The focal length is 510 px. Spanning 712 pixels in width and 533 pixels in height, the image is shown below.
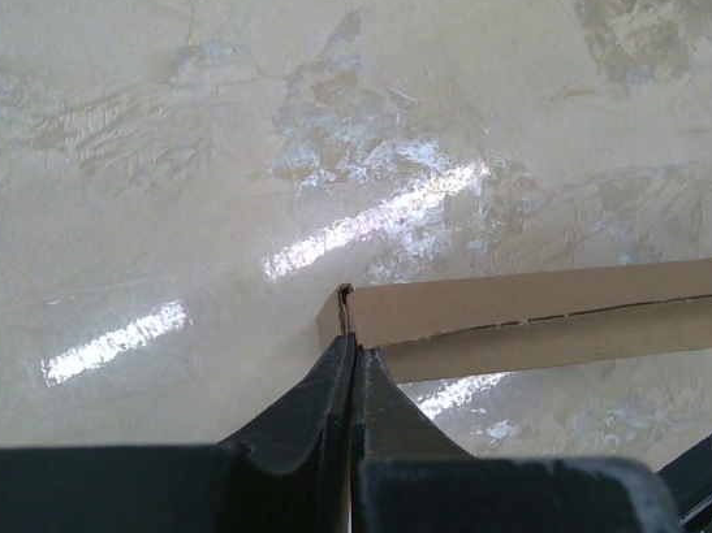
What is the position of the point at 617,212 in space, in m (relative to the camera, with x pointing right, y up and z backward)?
(0.168, 0.035, -0.315)

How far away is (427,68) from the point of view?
0.31m

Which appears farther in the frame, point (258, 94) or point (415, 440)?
point (258, 94)

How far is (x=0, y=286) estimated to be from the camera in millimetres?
270

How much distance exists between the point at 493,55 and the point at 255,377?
0.25 m

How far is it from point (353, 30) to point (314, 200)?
110 mm

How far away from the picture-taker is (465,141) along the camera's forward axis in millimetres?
310

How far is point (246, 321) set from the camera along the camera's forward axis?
11.10 inches

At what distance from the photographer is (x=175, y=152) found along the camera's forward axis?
28.9 centimetres

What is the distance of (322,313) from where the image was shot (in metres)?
0.28

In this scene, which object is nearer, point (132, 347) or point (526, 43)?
point (132, 347)

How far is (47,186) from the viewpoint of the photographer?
0.916 feet

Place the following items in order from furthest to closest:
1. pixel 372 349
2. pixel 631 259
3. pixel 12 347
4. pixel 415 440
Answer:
pixel 631 259, pixel 12 347, pixel 372 349, pixel 415 440

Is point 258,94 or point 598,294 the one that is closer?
point 598,294

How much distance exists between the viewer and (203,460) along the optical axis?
34mm

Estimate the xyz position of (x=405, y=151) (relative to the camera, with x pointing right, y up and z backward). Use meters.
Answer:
(0.030, 0.069, -0.304)

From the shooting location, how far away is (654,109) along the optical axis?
0.33m

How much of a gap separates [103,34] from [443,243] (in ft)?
0.75

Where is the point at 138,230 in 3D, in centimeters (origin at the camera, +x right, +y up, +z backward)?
(-11.8, 1.9, -28.2)

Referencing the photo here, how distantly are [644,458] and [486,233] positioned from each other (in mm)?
169

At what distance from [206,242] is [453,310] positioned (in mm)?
184

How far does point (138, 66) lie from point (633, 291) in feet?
0.92

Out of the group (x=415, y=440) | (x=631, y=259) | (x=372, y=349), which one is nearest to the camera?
(x=415, y=440)
